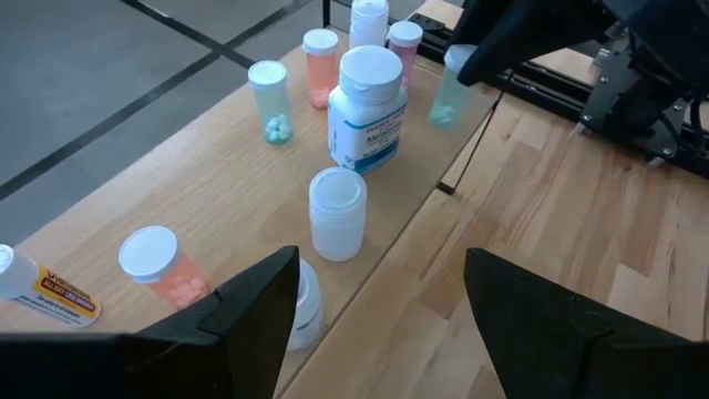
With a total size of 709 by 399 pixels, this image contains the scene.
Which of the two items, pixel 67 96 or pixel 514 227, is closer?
pixel 514 227

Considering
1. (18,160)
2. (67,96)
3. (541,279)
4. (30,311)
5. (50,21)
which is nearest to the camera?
(541,279)

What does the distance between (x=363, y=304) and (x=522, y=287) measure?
0.307 m

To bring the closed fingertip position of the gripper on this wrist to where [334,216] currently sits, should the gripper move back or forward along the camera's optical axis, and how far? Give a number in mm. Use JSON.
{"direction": "forward", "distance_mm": 86}

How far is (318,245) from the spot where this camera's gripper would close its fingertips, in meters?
0.126

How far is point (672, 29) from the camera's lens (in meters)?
0.178

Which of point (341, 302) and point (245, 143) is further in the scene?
point (245, 143)

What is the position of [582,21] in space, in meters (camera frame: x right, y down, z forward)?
(0.131, -0.105, 0.206)

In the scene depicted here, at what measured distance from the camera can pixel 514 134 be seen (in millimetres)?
514

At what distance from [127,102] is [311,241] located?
6.048 ft

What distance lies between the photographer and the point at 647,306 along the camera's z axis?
14.99 inches

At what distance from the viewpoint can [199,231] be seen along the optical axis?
0.807 feet

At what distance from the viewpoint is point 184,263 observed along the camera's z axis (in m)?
0.185

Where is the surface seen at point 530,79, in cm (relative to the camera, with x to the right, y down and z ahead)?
(27.6, -19.6, 56.7)

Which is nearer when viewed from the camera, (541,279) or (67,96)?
(541,279)

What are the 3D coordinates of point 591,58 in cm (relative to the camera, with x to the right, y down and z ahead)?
(40.5, -24.9, 61.4)

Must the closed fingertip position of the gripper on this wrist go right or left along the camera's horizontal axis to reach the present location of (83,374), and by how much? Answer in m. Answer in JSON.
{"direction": "left", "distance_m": 0.037}

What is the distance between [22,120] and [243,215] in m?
1.980

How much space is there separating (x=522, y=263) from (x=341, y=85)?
30.0 cm

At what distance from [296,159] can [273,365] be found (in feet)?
0.711

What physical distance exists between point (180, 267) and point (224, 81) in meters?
1.820

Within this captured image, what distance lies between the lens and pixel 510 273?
8.5 centimetres

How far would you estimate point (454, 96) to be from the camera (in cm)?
28.5

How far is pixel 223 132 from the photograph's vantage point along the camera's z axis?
0.971 ft

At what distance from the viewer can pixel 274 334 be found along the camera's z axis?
8.2 cm

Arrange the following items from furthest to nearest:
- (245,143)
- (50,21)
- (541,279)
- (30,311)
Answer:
1. (50,21)
2. (245,143)
3. (30,311)
4. (541,279)

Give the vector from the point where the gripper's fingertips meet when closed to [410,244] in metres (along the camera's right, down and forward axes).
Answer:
(0.051, 0.029, 0.302)
